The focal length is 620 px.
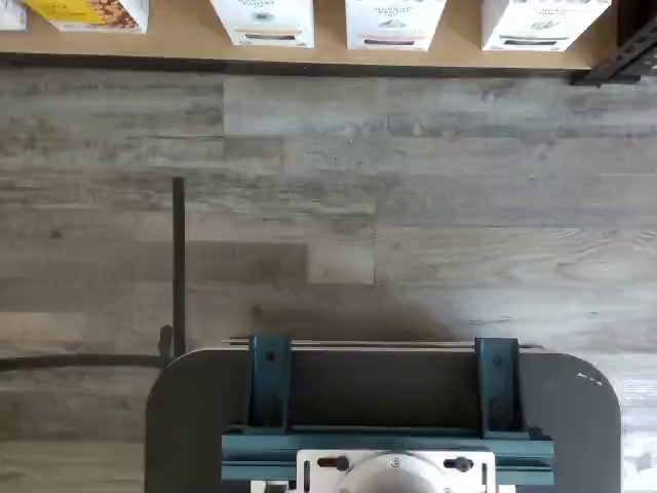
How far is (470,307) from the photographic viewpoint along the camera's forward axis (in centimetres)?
98.6

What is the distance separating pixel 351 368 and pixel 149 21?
622 millimetres

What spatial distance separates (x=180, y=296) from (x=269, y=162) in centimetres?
25.9

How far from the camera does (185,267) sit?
100.0 centimetres

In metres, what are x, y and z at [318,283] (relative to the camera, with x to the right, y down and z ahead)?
(-0.030, 0.042, 0.993)

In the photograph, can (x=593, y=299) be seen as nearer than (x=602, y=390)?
No

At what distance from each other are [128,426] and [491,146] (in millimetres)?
733

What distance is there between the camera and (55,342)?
100.4 cm

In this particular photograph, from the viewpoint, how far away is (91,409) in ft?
3.289

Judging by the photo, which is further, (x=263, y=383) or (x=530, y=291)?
(x=530, y=291)

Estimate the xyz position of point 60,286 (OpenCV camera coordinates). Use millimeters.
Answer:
(-447, 46, 1005)

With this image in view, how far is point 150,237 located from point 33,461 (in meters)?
0.406

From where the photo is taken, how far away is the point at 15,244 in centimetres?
100.7

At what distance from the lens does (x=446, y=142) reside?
990 mm

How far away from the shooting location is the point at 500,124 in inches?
38.90

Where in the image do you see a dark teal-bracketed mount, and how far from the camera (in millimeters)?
[380, 410], 641 millimeters

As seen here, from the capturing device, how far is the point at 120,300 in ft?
3.289

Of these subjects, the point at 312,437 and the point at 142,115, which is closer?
the point at 312,437
